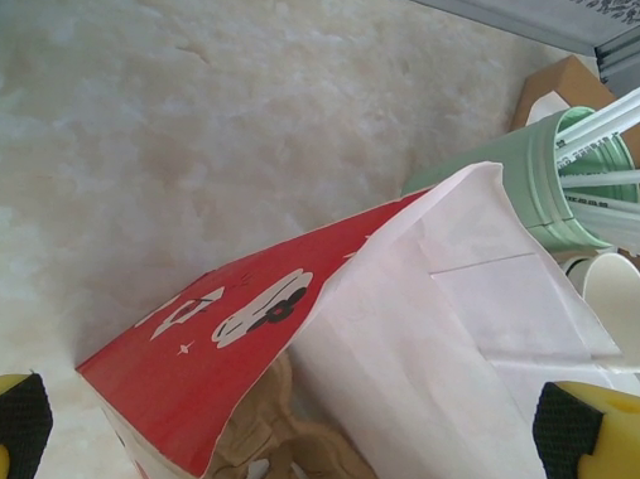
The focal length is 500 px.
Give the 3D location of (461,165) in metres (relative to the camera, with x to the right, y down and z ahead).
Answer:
(0.118, -0.062, 0.422)

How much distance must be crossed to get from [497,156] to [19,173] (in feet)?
1.115

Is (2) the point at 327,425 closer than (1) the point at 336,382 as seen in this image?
No

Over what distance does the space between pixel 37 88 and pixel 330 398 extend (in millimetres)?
288

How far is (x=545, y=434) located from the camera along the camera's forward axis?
0.096 meters

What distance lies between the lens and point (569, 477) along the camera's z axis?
0.293 feet

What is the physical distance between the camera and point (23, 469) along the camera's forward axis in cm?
8.6

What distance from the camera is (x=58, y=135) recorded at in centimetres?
32.2

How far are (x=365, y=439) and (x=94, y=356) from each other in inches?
7.15

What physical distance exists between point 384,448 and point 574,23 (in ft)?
2.139

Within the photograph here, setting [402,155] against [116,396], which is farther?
[402,155]

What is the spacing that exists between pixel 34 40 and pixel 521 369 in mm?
354

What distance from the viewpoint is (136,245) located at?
0.338 m

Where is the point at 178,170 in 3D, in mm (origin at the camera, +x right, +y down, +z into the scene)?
(-105, -51, 363)

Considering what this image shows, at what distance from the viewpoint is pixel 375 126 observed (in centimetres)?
47.4

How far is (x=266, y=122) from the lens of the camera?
41.0 cm

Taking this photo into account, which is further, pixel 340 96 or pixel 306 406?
pixel 340 96

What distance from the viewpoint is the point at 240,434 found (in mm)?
319

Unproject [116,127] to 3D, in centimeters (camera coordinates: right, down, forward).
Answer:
(-14.5, -8.0, 34.4)

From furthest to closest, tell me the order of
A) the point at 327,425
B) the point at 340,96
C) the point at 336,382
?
the point at 340,96
the point at 327,425
the point at 336,382

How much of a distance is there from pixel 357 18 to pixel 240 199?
236mm

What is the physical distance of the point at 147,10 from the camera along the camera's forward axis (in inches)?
14.60

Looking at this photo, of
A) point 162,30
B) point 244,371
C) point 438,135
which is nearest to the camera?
point 244,371
